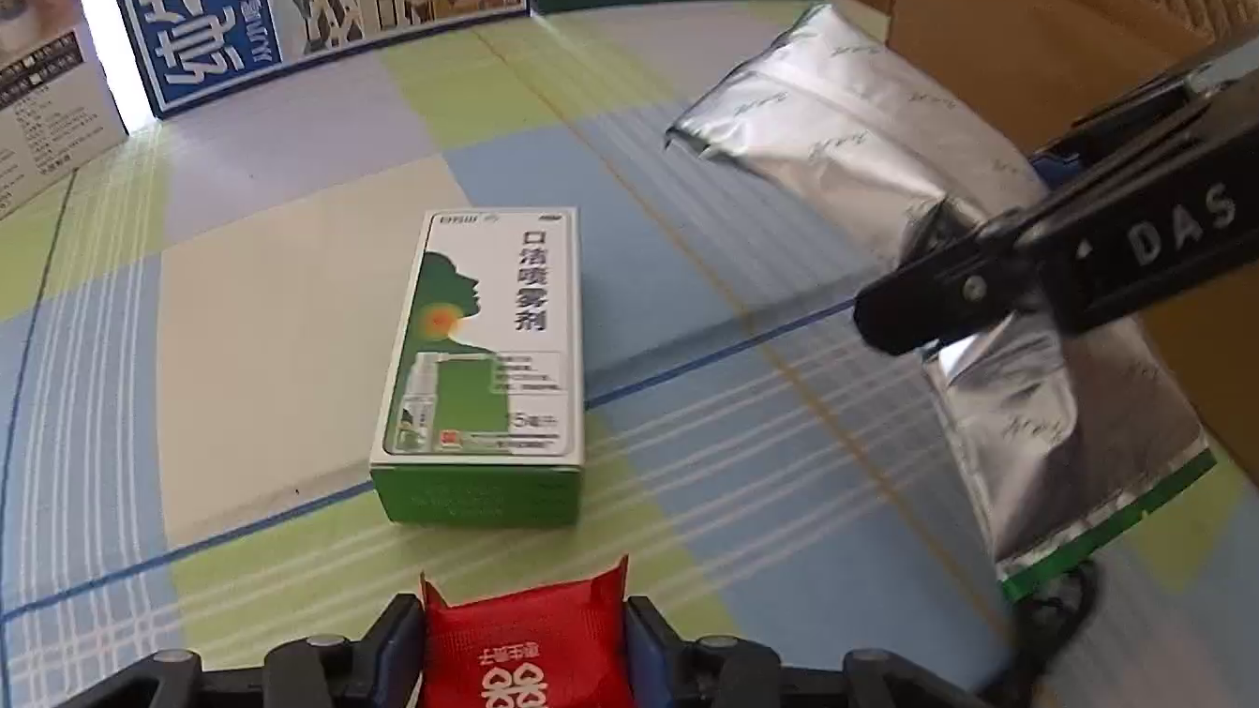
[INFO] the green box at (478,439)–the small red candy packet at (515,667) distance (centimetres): 6.3
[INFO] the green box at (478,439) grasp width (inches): 2.1
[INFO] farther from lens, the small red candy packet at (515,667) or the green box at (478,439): green box
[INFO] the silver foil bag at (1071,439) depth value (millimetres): 119
